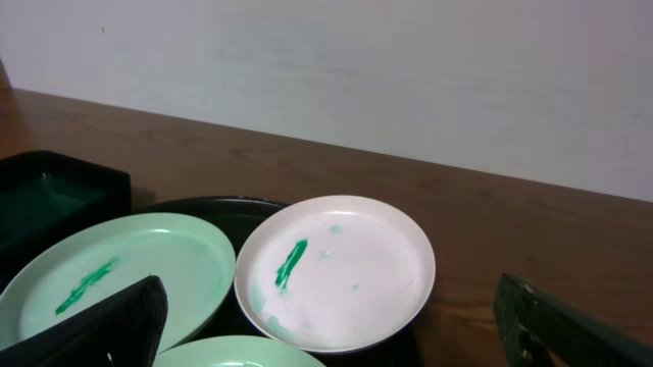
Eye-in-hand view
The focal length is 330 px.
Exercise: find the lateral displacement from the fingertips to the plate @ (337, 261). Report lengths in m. 0.012 m right
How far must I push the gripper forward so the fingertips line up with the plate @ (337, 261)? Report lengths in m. around 0.198 m
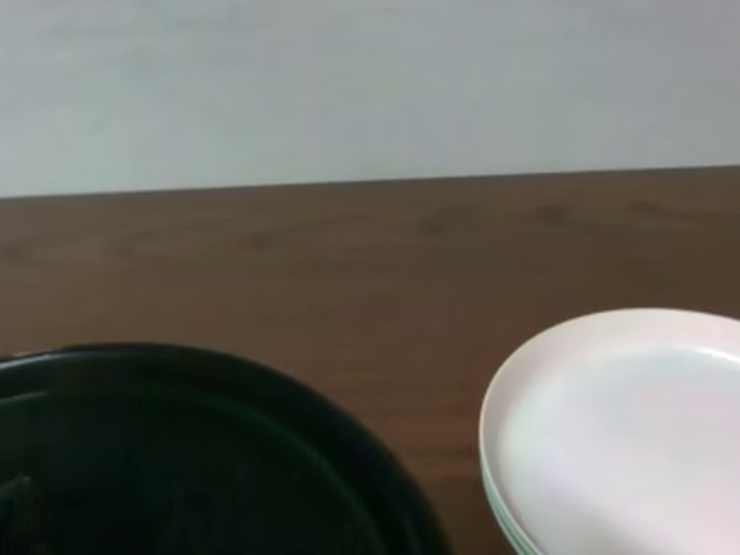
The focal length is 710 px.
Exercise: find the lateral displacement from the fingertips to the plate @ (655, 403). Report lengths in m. 0.127 m right
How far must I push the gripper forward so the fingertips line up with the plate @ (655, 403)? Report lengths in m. around 0.215 m
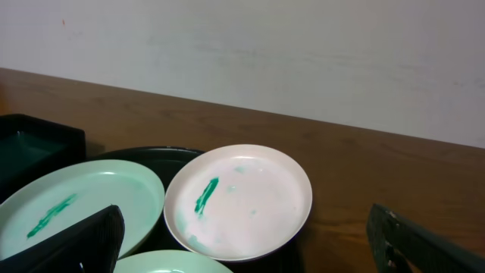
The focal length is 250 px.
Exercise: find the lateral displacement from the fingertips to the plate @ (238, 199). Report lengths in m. 0.004 m left
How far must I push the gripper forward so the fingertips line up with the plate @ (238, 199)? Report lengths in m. around 0.189 m
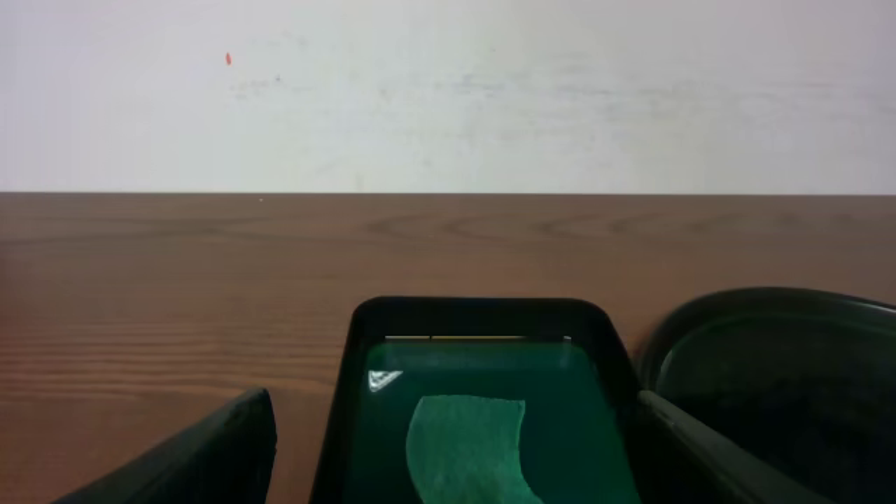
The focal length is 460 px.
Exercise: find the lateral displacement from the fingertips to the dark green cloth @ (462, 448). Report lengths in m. 0.007 m right
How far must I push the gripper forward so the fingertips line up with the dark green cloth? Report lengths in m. around 0.105 m
